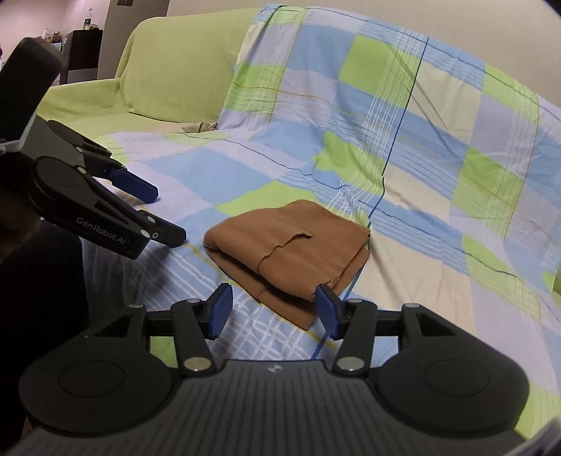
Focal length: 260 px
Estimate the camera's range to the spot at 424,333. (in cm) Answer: 7.5 cm
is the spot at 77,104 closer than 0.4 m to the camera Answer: No
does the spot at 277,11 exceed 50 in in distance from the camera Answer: No
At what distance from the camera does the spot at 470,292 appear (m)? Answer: 0.250 m
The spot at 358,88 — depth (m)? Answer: 0.520 m
